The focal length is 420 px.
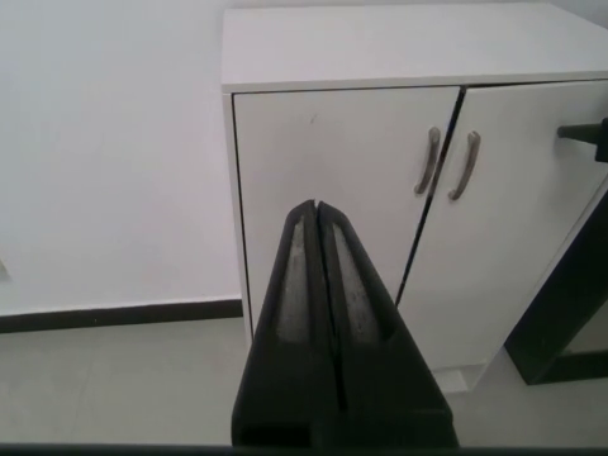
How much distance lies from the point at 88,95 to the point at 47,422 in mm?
813

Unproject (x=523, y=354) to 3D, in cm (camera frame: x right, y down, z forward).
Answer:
(58.1, 33.5, 111.9)

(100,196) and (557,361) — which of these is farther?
(557,361)

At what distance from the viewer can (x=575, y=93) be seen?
53.1 centimetres

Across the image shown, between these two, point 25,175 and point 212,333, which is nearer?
point 25,175

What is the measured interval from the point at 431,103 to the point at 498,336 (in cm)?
63.8

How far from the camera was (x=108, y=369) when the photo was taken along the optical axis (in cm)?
109.6

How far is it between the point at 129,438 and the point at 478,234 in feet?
2.772

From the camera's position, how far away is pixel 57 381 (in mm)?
1064

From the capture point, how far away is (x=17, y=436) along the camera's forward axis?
2.992ft

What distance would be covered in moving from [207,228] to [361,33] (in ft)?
1.934

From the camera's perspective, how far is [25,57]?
0.687 meters

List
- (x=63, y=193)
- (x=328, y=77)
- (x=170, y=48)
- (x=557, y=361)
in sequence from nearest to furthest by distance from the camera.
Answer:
(x=328, y=77)
(x=170, y=48)
(x=63, y=193)
(x=557, y=361)

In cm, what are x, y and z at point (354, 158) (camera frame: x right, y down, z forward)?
(6.4, -8.9, 54.2)

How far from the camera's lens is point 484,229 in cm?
68.3

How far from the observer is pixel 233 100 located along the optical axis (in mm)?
452

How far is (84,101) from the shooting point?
752 millimetres

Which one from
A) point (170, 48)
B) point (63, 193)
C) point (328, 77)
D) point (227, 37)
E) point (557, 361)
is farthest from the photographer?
point (557, 361)

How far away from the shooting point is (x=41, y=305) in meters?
1.100

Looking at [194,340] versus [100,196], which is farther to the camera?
[194,340]

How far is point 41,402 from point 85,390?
0.362 ft

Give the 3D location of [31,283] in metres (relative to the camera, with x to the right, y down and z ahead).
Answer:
(-0.714, 0.144, 1.038)

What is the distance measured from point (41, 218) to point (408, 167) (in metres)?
0.817
